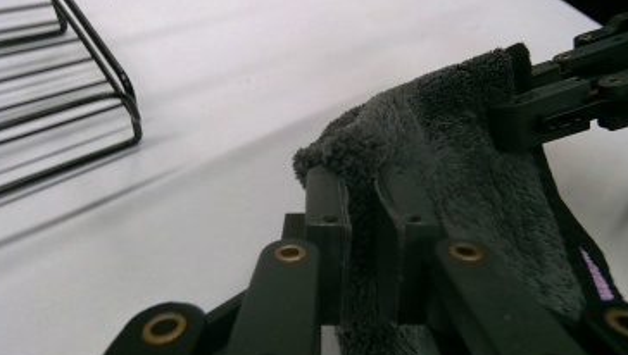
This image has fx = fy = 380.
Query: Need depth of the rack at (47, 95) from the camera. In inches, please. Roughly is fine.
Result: 9 in.
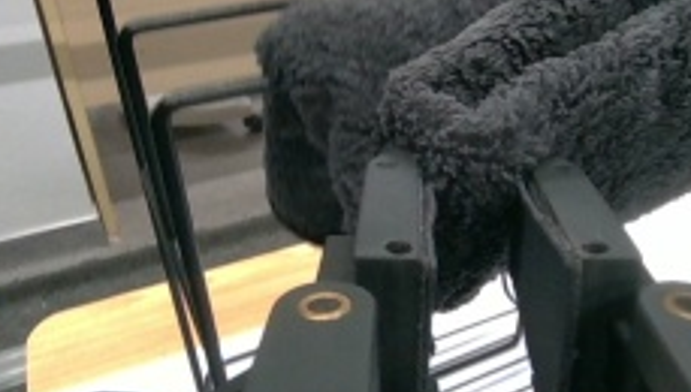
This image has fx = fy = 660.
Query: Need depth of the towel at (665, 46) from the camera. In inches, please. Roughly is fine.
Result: 4 in.
